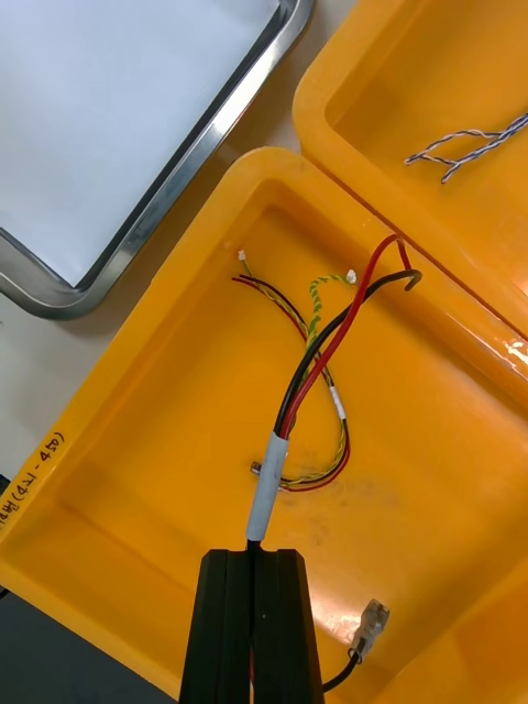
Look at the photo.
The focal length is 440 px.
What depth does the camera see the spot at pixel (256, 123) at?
0.265 m
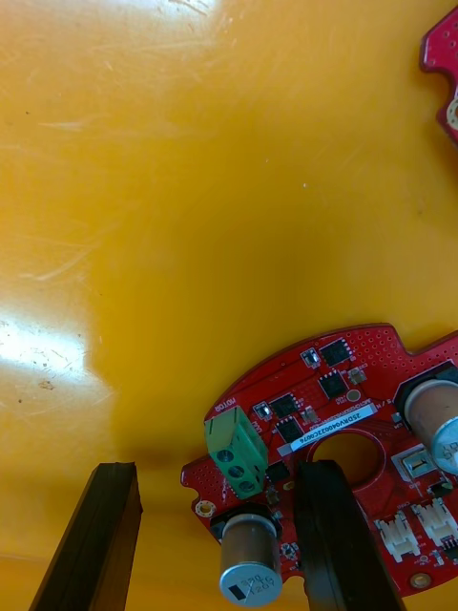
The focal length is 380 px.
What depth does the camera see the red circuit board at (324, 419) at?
0.098 m
